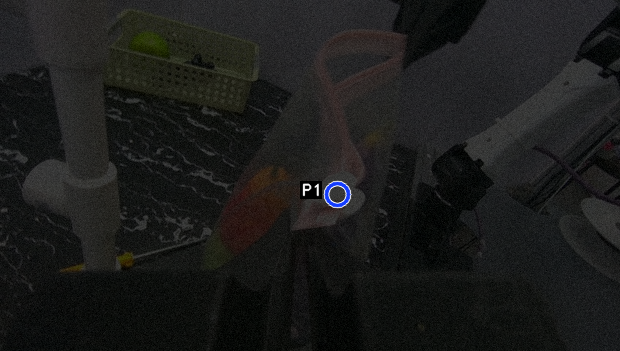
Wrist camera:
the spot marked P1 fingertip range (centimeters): 5.1
